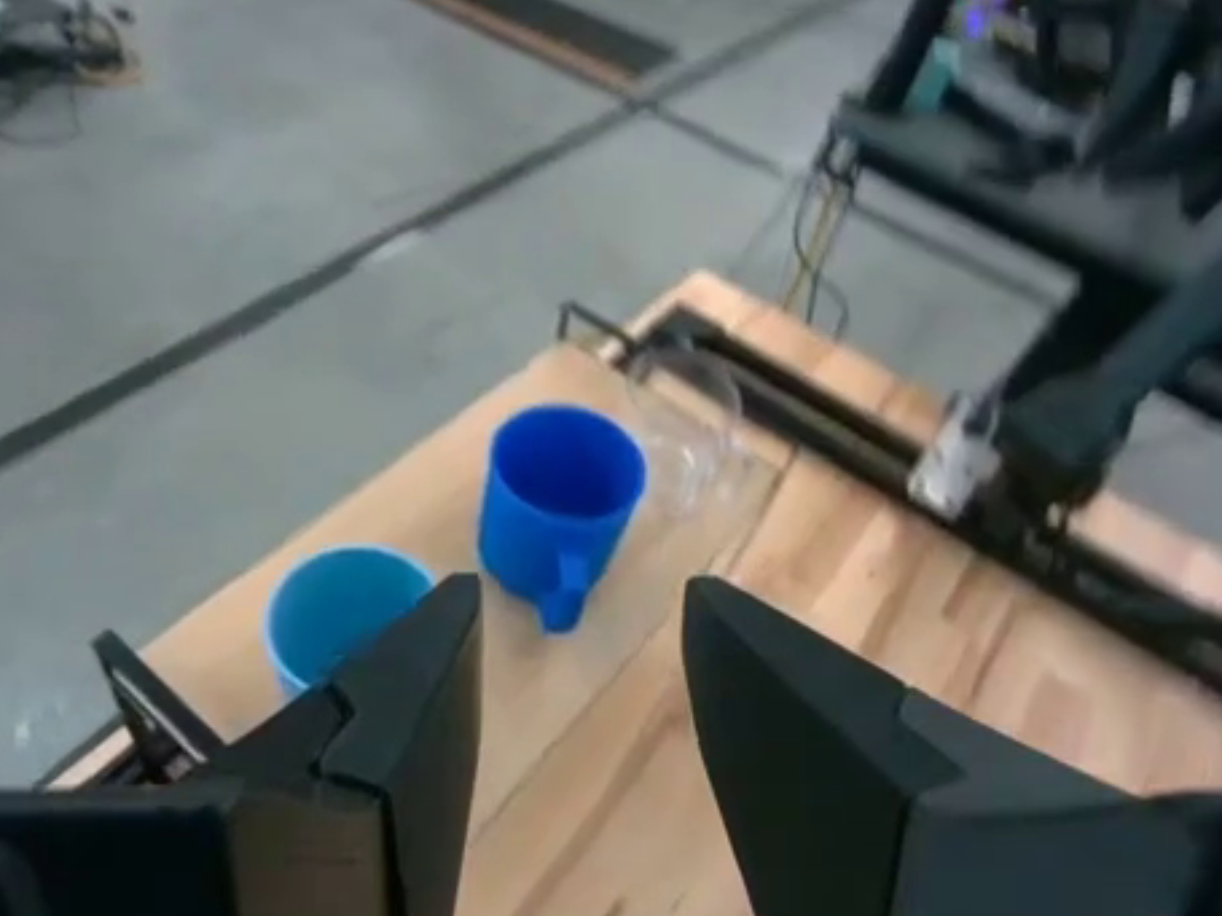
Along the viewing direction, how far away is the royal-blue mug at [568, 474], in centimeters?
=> Roughly 51.5 centimeters from the viewpoint.
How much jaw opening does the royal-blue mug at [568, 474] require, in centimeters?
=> It's about 7.9 centimeters across.
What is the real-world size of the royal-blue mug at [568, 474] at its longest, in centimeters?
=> 11.4 centimeters.
